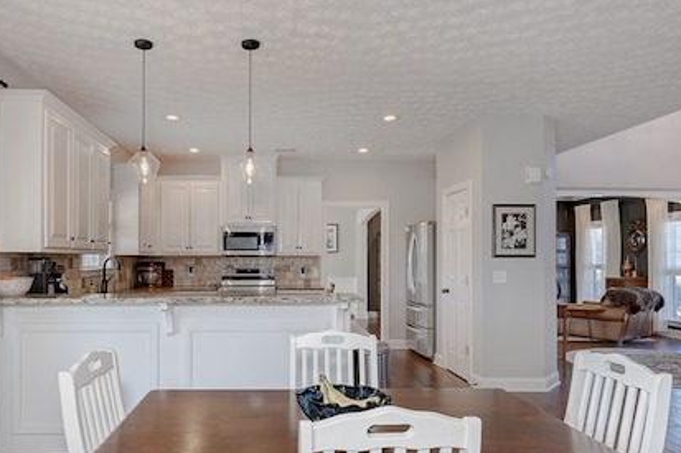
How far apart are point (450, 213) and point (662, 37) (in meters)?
2.81

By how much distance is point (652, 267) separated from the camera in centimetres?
970

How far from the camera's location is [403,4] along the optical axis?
116 inches

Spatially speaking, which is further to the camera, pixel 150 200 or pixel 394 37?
pixel 150 200

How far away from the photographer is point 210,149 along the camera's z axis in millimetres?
6426

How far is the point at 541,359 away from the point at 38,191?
14.7 feet

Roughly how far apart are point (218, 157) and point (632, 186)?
224 inches

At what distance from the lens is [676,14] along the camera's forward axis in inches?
127

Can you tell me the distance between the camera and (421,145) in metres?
6.48

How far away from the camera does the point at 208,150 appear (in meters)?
6.52

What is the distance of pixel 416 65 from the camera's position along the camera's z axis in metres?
3.85

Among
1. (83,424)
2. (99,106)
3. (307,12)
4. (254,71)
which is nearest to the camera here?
(83,424)

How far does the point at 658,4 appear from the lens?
3092 millimetres

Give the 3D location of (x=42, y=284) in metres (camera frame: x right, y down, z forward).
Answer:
(-2.18, 0.42, 3.77)

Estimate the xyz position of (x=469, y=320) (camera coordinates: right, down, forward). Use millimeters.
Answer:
(1228, 919, 5470)

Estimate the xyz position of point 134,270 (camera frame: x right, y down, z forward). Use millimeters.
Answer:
(-2611, 562, 6662)

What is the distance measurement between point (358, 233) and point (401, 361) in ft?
17.0

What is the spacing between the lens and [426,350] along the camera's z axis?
21.4 ft

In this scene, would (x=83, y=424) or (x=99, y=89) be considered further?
(x=99, y=89)

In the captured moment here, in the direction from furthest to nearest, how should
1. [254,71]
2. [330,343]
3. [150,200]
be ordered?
[150,200]
[254,71]
[330,343]

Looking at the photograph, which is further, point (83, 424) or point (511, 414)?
point (511, 414)

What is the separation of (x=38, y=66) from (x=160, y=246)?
3.26 metres

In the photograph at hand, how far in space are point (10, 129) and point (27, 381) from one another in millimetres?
1581
